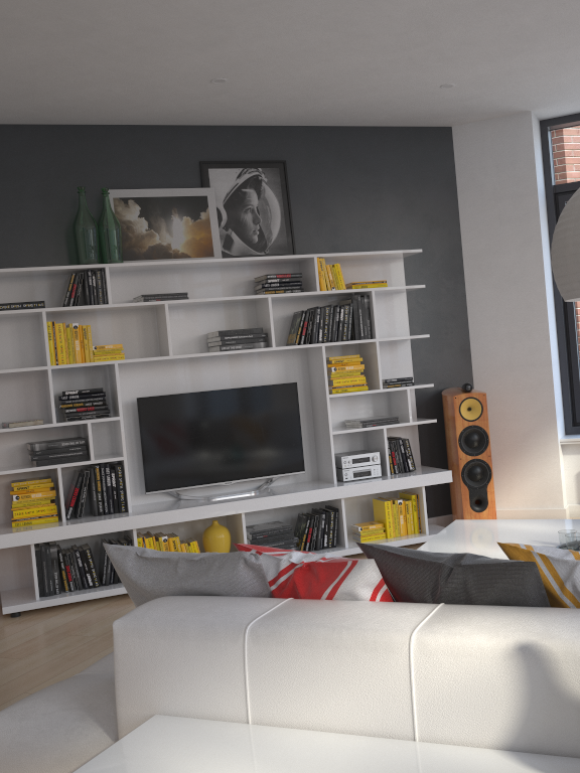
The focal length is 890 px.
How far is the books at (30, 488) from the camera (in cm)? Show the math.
Endpoints: (10, 493), (54, 485)
True size ≈ 27.5 cm
Apparent size = √((54 - 10)² + (493 - 485)²) = 45 px
Depth = focal length · true size / apparent size = 890 · 27.5 / 45 = 543.9 cm
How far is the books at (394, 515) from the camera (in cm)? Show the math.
Endpoints: (393, 499), (396, 536)
True size ≈ 26.3 cm
Apparent size = √((396 - 393)² + (536 - 499)²) = 37 px
Depth = focal length · true size / apparent size = 890 · 26.3 / 37 = 632.6 cm
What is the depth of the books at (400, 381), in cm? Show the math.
Endpoints: (382, 383), (413, 380)
True size ≈ 22.2 cm
Apparent size = √((413 - 382)² + (383 - 380)²) = 31 px
Depth = focal length · true size / apparent size = 890 · 22.2 / 31 = 637.4 cm
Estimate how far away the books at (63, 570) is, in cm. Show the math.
Endpoints: (57, 544), (67, 591)
True size ≈ 29.7 cm
Apparent size = √((67 - 57)² + (591 - 544)²) = 48 px
Depth = focal length · true size / apparent size = 890 · 29.7 / 48 = 550.7 cm
